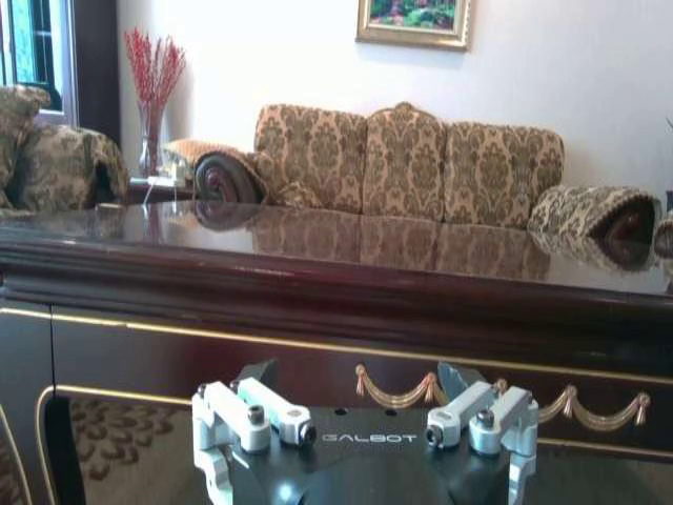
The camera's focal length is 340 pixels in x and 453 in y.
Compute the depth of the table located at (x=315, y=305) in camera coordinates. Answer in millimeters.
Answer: 529 millimeters
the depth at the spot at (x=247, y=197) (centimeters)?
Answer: 174.3 centimeters
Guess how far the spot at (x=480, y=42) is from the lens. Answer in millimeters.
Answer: 2470 millimeters
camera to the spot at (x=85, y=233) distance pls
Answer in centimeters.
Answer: 54.3 centimeters
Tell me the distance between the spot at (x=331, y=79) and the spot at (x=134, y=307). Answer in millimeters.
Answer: 2265 millimeters
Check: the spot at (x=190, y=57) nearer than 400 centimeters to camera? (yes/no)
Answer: yes
